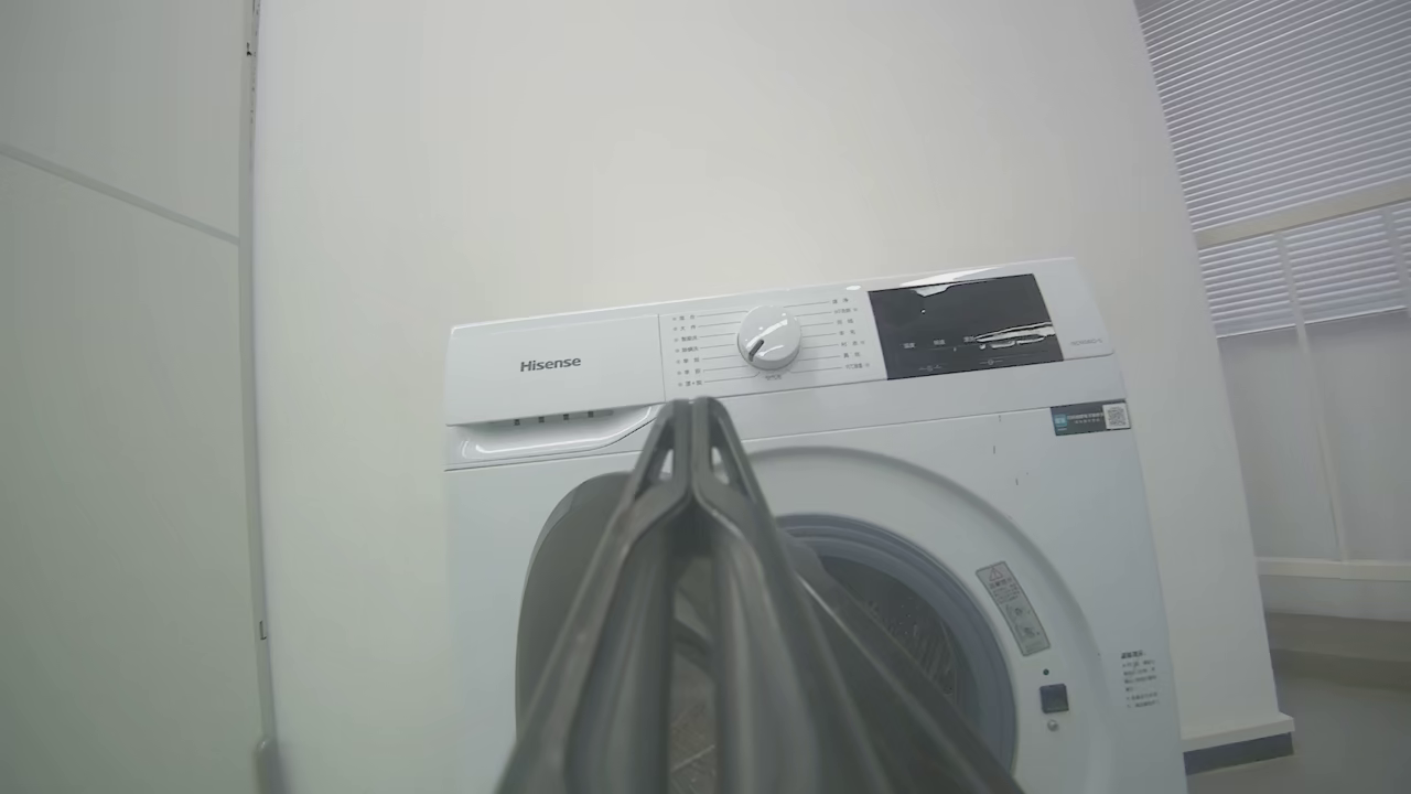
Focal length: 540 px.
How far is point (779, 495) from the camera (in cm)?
47.4
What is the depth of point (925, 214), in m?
1.079
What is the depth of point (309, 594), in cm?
106.0
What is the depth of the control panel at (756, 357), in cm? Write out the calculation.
Actual span ≈ 59.3 cm
Edge pixels: (445, 393), (1099, 318)
Apparent span = √((1099 - 445)² + (393 - 318)²) = 658 px
Depth = focal length · actual span / apparent span = 540 · 59.3 / 658 = 48.7 cm
